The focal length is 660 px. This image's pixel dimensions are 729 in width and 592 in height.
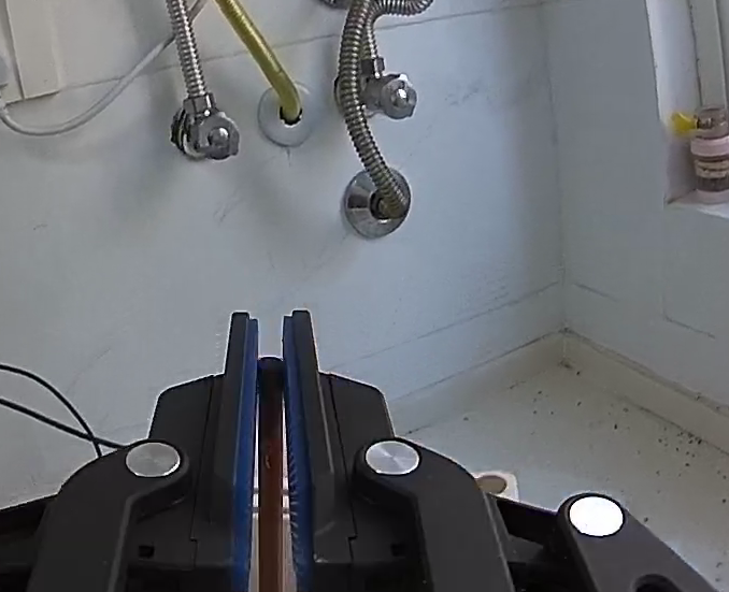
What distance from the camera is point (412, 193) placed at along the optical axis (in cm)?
60.9

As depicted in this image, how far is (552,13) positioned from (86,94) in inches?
17.64

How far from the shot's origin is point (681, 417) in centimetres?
59.3

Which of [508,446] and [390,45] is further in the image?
[508,446]

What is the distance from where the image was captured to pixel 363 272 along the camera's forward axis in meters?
0.614

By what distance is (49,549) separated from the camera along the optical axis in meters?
0.064

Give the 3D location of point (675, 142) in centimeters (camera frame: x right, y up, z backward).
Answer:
(28.5, 12.4, -53.9)

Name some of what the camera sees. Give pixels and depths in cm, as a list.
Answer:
- white speckled bench [702, 492]: 50.5 cm

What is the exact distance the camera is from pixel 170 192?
20.26 inches

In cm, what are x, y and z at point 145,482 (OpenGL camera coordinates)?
(-2.6, -2.4, -7.6)

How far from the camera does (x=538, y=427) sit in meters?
0.651

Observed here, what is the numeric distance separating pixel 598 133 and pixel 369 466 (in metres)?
0.599

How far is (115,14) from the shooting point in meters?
0.448

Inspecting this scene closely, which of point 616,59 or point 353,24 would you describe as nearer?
point 353,24

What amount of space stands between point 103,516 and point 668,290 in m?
0.607

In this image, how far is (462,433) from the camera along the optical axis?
0.667 meters

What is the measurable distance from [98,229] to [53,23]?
0.169 metres

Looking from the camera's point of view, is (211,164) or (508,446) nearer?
(211,164)
